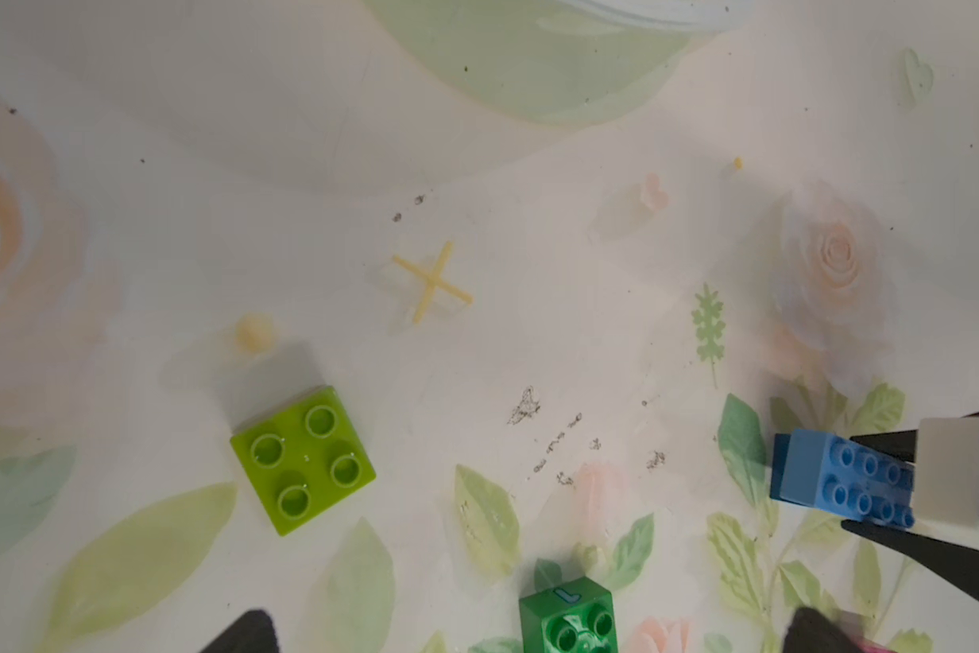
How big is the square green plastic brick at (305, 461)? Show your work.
Physical size ≈ 3.2 cm
Edges: (279, 411), (329, 507)
Apparent size = √((329 − 279)² + (507 − 411)²) = 108 px
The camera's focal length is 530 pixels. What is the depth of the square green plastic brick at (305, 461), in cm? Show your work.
Depth = focal length × physical size ÷ apparent size = 530 × 3.2 ÷ 108 = 15.7 cm
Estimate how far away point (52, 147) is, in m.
0.157
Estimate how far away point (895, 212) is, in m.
0.349
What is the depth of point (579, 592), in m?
0.211
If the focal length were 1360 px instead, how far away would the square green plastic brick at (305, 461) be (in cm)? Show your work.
Depth = focal length × physical size ÷ apparent size = 1360 × 3.2 ÷ 108 = 40.3 cm
